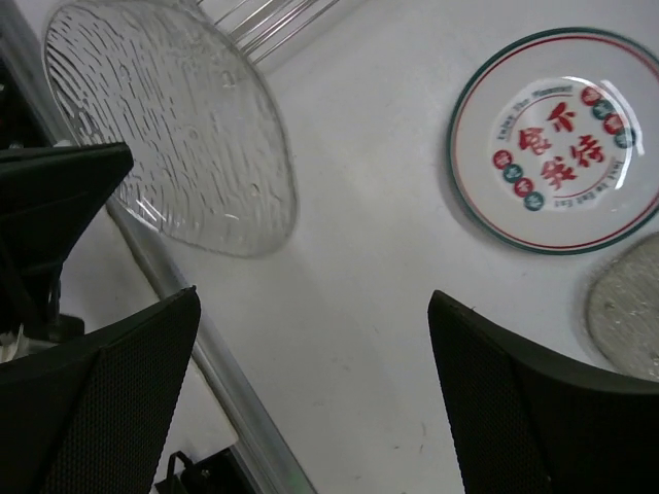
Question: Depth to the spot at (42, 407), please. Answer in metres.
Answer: About 0.067 m.

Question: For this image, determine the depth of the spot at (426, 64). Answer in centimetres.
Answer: It's 40.4 cm away.

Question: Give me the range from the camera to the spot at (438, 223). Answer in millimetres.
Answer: 411 mm from the camera.

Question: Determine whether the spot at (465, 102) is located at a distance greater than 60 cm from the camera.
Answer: no

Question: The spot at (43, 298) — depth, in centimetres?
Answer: It's about 25.9 cm away.

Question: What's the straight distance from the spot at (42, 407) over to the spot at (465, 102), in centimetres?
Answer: My estimate is 38.8 cm.

